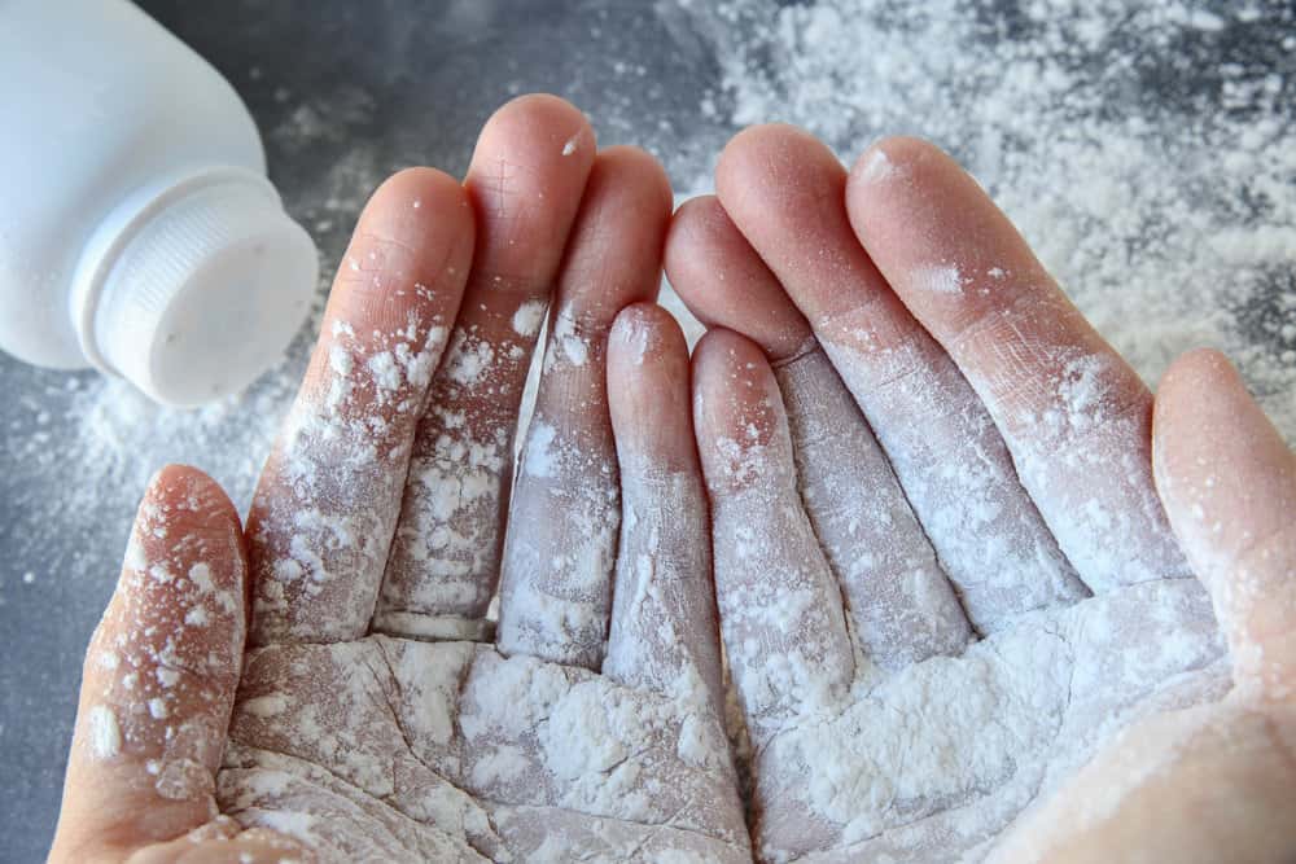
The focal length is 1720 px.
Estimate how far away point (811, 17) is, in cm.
30.9
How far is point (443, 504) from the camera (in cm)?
25.0
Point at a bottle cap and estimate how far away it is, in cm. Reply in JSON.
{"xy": [202, 290], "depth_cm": 26.3}
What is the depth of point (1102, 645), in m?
0.232
